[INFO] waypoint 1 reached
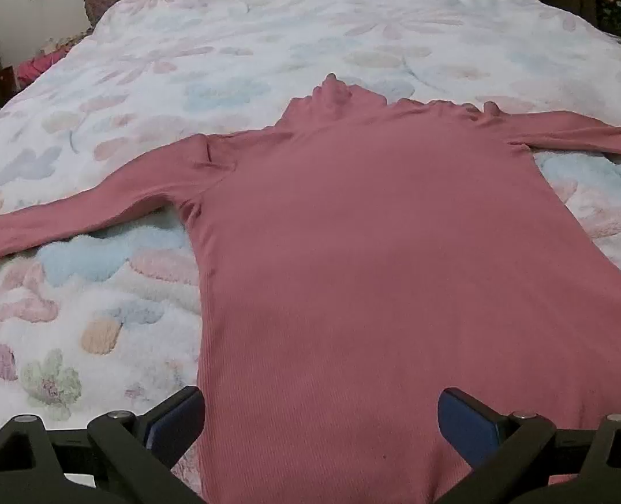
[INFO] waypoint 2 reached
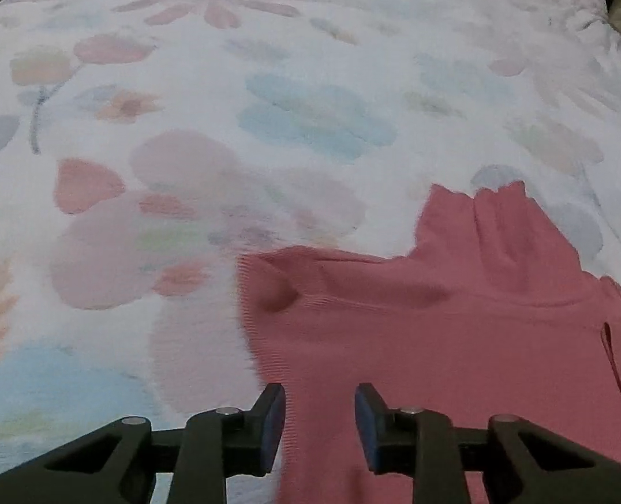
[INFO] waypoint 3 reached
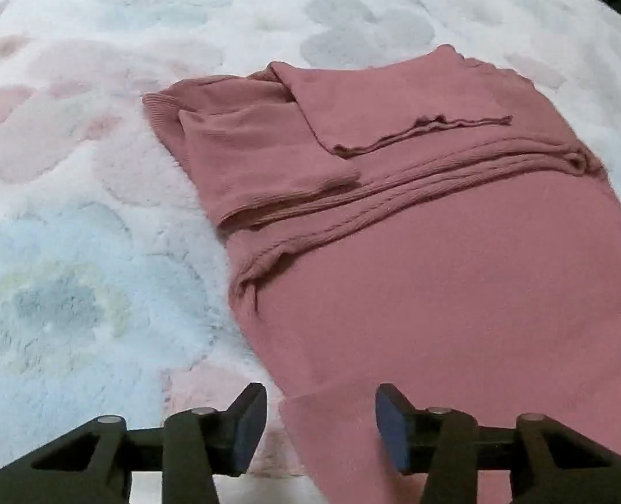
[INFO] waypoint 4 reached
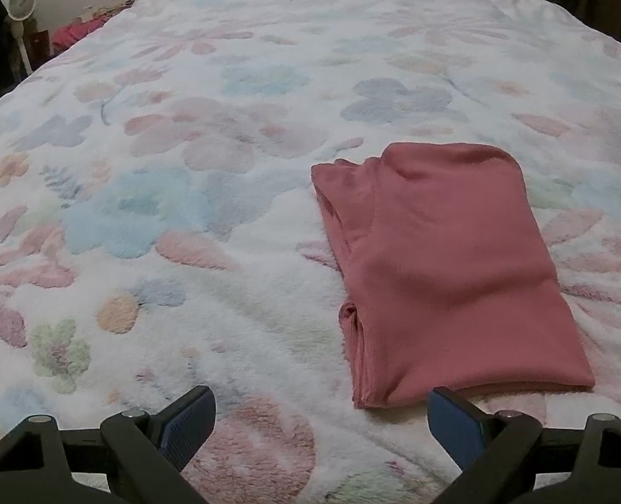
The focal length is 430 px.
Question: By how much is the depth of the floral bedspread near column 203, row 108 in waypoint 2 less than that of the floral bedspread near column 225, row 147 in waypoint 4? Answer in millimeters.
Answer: 118

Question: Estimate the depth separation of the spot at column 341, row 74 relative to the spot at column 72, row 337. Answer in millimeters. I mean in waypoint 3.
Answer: 153

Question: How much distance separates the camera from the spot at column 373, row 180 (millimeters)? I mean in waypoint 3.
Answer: 281

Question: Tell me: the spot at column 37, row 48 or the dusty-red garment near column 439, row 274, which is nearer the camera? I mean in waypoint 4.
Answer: dusty-red garment near column 439, row 274

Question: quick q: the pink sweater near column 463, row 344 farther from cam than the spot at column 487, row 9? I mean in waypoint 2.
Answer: no

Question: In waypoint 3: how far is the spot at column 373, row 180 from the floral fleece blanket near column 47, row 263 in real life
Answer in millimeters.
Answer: 212

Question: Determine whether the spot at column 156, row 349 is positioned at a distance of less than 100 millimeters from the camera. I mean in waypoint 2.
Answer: no

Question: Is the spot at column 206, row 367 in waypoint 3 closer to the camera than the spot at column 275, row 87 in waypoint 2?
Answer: yes

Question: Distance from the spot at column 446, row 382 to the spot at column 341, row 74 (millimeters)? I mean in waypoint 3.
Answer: 267

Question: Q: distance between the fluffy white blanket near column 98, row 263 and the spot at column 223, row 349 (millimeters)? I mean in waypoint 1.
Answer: 179

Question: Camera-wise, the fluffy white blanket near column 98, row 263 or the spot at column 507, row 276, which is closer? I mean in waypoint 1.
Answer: spot at column 507, row 276

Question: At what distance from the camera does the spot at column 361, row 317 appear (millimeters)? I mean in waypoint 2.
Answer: 254

